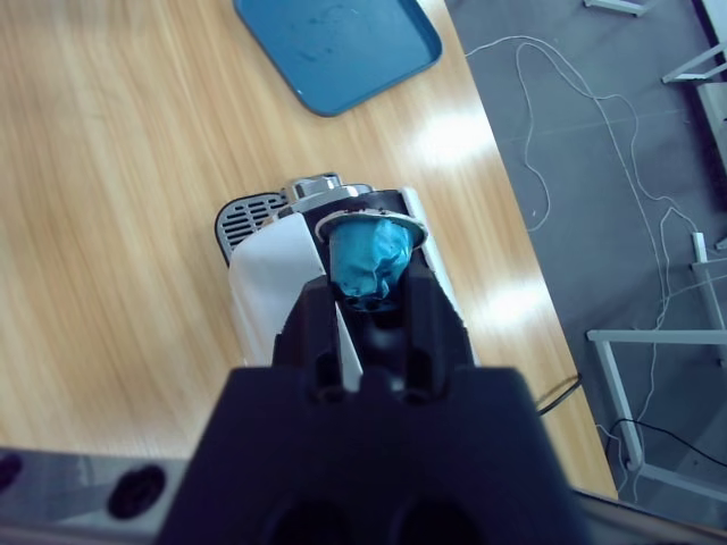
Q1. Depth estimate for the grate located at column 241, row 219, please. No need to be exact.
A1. 30 centimetres from the camera.

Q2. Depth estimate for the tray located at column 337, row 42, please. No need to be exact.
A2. 40 centimetres from the camera.

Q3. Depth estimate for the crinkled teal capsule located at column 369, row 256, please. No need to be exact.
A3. 10 centimetres from the camera.

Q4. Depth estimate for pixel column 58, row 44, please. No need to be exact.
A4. 28 centimetres from the camera.

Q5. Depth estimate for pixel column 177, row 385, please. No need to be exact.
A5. 29 centimetres from the camera.

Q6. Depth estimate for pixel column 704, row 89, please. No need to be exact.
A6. 246 centimetres from the camera.

